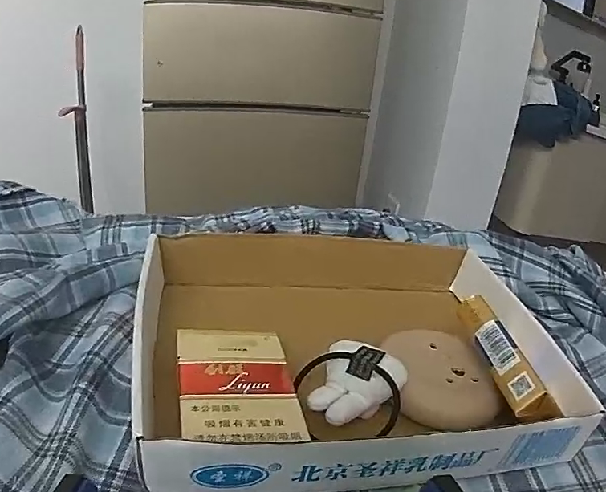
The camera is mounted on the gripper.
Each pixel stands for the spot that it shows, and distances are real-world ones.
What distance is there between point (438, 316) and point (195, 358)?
I get 0.193 metres.

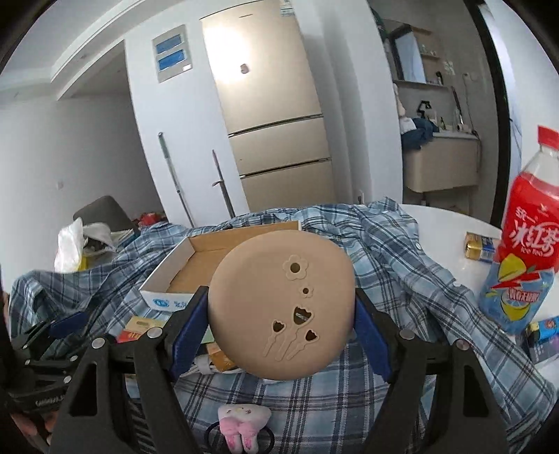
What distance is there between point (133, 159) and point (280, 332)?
I get 3.780 metres.

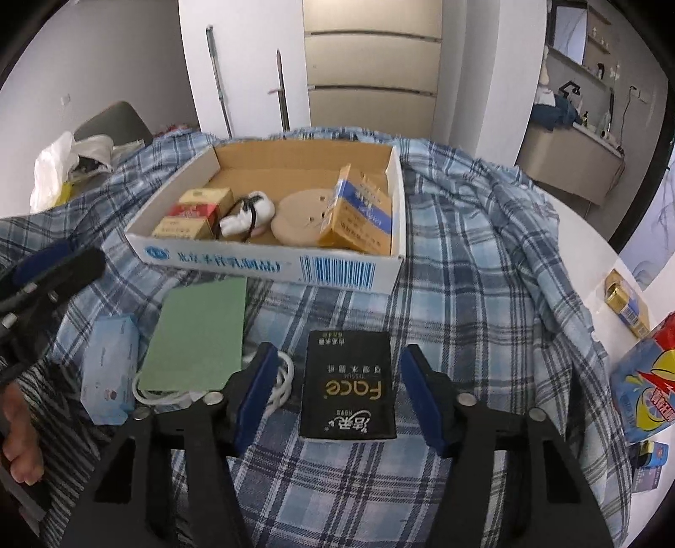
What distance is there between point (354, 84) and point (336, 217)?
I get 0.972 metres.

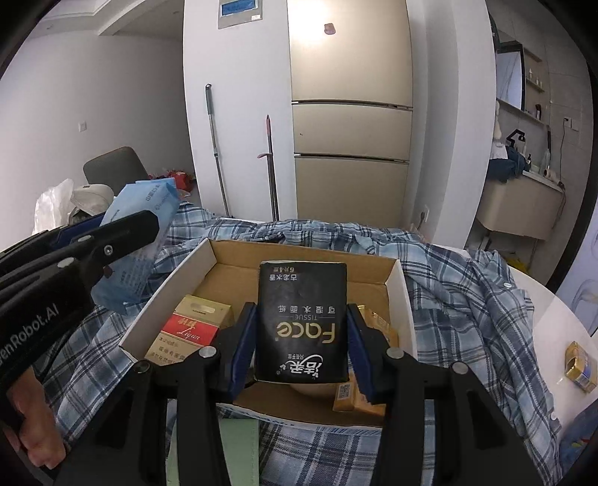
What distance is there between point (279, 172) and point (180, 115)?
I get 2.428 metres.

